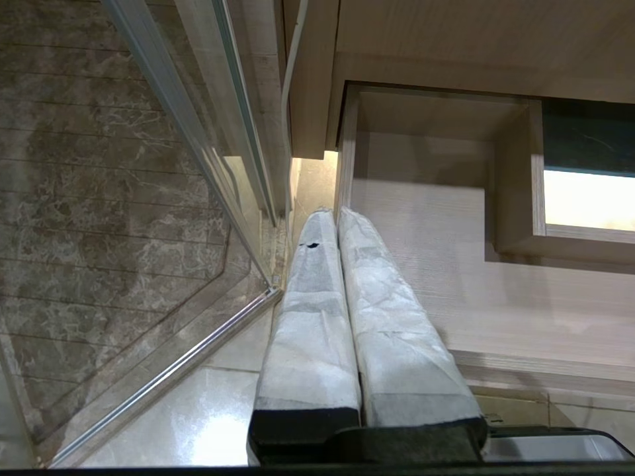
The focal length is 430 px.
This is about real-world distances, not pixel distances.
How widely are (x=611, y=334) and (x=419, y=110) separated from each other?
0.455 meters

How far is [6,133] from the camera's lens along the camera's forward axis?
37.13 inches

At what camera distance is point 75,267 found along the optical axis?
0.871 meters

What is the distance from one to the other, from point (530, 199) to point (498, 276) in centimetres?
14.8

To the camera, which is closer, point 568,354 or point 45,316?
point 568,354

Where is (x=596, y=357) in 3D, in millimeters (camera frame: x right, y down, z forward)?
(424, 182, 671)

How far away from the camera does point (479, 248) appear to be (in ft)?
2.284

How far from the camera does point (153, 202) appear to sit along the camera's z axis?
92.0 centimetres

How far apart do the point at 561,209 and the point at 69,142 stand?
100.4 centimetres

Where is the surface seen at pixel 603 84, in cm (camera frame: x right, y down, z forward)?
(34.6, -18.7, 54.1)

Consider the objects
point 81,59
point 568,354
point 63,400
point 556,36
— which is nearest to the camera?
point 556,36

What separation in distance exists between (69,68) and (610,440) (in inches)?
50.64

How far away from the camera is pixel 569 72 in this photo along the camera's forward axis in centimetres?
52.3

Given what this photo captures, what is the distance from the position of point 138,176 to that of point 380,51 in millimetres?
642

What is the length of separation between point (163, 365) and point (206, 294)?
0.524 feet

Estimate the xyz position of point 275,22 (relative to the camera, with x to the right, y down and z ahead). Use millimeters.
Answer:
(-41, -206, 411)

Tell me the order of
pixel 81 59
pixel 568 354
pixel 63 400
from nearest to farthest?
pixel 568 354 < pixel 63 400 < pixel 81 59

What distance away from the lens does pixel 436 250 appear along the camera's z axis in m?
0.691

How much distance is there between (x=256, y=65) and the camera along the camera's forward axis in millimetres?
440

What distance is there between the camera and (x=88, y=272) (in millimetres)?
870

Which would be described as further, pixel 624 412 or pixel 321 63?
pixel 624 412

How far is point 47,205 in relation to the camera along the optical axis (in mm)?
902
